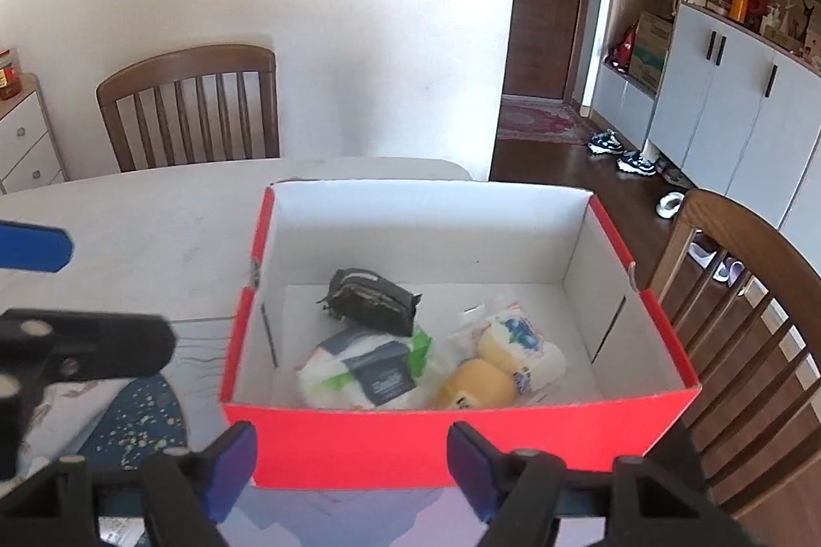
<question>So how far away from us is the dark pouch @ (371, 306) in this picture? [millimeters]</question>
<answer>338 millimeters or so.</answer>
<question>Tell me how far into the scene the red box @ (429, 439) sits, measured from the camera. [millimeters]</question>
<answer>Around 247 millimeters.</answer>
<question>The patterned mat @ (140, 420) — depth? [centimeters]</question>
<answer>The camera is 34.3 centimeters from the patterned mat @ (140, 420).</answer>
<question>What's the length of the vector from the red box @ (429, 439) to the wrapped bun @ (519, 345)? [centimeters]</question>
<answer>~12.3 centimeters</answer>
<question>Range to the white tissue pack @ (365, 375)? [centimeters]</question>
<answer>It's about 32.0 centimeters away.</answer>
